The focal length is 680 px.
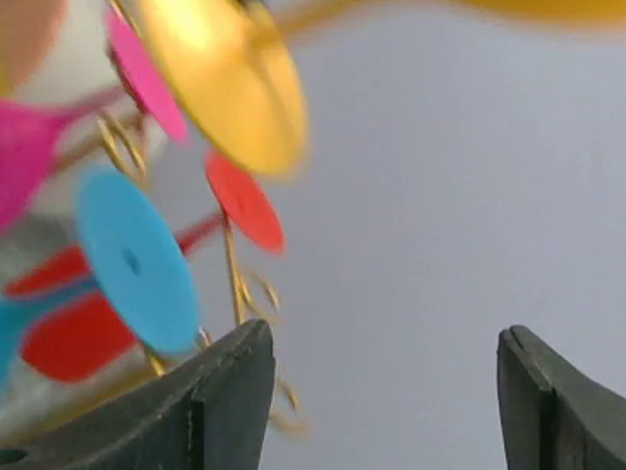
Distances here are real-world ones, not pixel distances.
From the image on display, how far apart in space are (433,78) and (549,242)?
0.231 meters

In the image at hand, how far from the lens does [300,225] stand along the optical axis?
32.28 inches

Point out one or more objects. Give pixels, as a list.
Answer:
- red glass [81, 333]

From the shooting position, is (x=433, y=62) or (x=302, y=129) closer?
(x=302, y=129)

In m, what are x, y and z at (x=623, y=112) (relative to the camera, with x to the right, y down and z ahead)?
(0.342, -0.136, 0.708)

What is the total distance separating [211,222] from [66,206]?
37.9 centimetres

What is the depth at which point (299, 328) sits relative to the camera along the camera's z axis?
828mm

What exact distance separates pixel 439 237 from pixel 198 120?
24.64 inches

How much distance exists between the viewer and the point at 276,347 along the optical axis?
837 millimetres

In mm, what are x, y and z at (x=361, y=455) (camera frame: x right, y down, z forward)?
(59, 269, 816)

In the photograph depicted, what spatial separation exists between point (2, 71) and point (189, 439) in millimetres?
598

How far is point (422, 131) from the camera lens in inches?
30.45

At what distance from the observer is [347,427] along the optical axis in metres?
0.818

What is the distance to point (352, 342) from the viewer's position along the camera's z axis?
811 millimetres

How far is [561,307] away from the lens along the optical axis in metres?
0.739

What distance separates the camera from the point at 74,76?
2.087ft

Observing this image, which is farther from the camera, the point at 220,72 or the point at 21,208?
the point at 21,208

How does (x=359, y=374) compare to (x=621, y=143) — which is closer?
(x=621, y=143)
